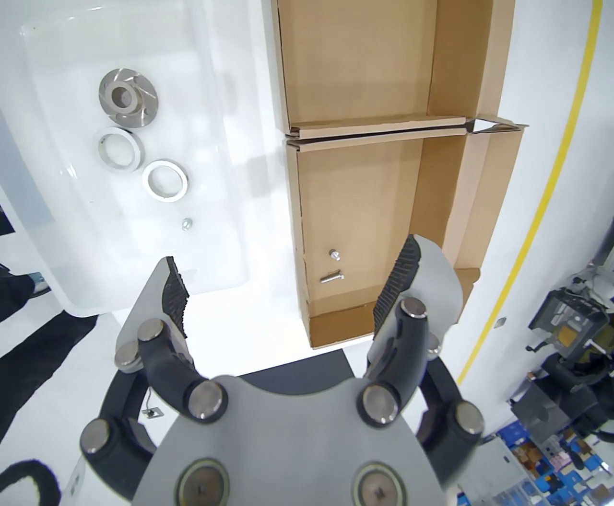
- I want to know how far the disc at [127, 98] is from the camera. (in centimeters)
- ~22.3 cm
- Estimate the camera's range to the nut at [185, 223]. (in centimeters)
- ~30.8 cm
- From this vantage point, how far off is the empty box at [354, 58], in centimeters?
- ~25.9 cm
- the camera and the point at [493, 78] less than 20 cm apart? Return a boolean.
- false
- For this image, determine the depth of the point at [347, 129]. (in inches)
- ~9.3 in
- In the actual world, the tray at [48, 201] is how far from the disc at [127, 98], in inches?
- ~6.3 in
